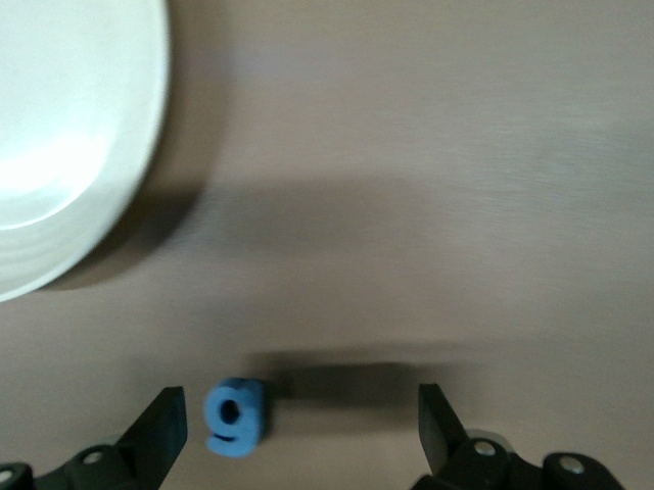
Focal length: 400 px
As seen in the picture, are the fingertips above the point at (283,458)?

Yes.

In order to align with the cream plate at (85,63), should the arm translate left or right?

Left.

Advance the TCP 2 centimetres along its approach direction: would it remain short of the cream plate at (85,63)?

No.

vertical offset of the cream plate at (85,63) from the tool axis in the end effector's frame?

Up: 13.3 centimetres.

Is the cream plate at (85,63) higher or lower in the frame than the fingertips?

Higher.

